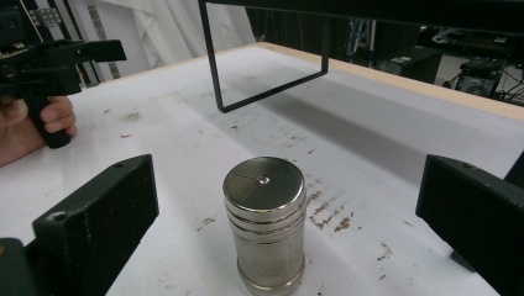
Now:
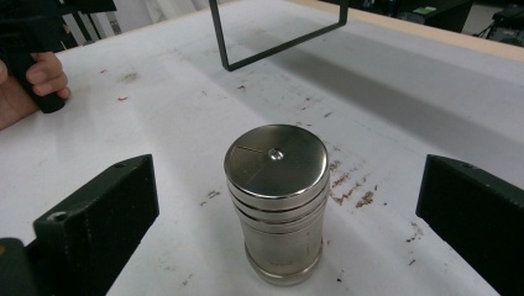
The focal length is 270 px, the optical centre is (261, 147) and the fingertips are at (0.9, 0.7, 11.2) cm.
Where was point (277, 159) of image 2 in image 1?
[264, 183]
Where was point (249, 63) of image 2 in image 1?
[241, 106]
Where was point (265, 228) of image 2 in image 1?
[254, 239]
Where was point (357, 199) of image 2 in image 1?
[336, 224]
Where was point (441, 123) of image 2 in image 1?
[408, 160]
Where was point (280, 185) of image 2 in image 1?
[266, 202]
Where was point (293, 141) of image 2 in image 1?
[277, 169]
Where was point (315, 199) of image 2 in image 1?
[294, 214]
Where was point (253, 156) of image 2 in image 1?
[246, 180]
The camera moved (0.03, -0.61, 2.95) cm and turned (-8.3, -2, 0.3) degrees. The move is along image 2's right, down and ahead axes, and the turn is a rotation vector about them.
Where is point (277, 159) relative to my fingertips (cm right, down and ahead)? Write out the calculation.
In image 1: (264, 183)
Lens distortion: small
Without the rotation = (264, 183) rotated by (8.3, 2, -0.3) degrees = (273, 144)
Disparity in y = 144 - 159 = -15 px
Pixels from centre = 144 - 147 = -3 px
Depth = (focal length × move down - pixels from centre × move ahead) / disparity = (270 × (-0.61) - (-3) × 2.95) / (-15) = (-164.7 - (-8.85)) / (-15) = -155.85 / (-15) = 10.4 cm
Right of the camera = (x - centre x) × depth / focal length = (277 - 261) × 10.4 / 270 = 0.6 cm
Down from the camera = (y - centre y) × depth / focal length = (159 - 147) × 10.4 / 270 = 0.5 cm
Offset = (right, down, depth) - fingertips = (0.6, 0.5, 10.4) - (0.9, 0.7, 11.2) = (-0.3, -0.2, -0.8) cm
Between the fingers? yes
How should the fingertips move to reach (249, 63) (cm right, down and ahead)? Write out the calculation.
In image 1: (241, 106)
Lens distortion: small
Without the rotation = (241, 106) rotated by (8.3, 2, -0.3) degrees = (250, 65)
Disparity in y = 65 - 63 = 2 px, too small to triangulate
Depth ≈ 34.0 cm
Right of the camera = (x - centre x) × depth / focal length = (249 - 261) × 34.0 / 270 = -1.5 cm
Down from the camera = (y - centre y) × depth / focal length = (63 - 147) × 34.0 / 270 = -10.6 cm
Offset = (right, down, depth) - fingertips = (-1.5, -10.6, 34.0) - (0.9, 0.7, 11.2) = (-2.4, -11.3, 22.8) cm
Between the fingers? no
